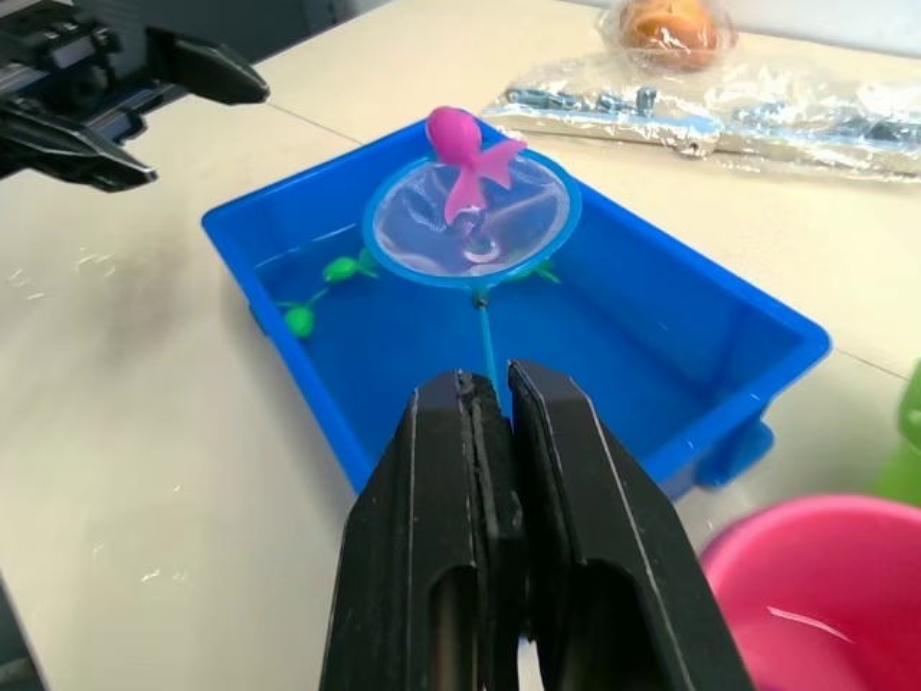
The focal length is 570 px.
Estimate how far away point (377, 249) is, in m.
0.183
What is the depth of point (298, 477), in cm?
29.9
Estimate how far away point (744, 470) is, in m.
0.256
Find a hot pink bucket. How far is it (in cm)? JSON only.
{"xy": [797, 622], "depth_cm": 21.2}
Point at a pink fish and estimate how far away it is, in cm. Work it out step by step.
Location: (452, 130)
Opposite edges: (451, 164), (525, 148)
Span in pixels = sqrt((525 - 451)**2 + (164 - 148)**2) = 76 px
Real span ~ 2.7 cm
Distance from the camera = focal length * real span / span in pixels = 570 * 2.7 / 76 = 20.2 cm
